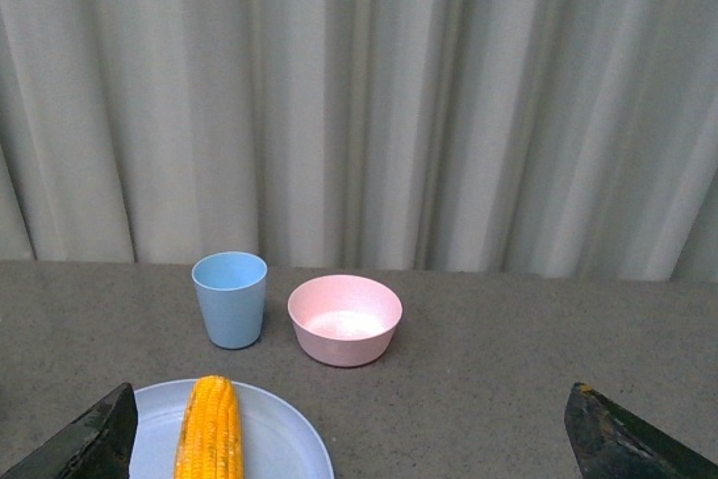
the light blue cup breadth	7 centimetres
the light blue cup tip-to-tip length	11 centimetres
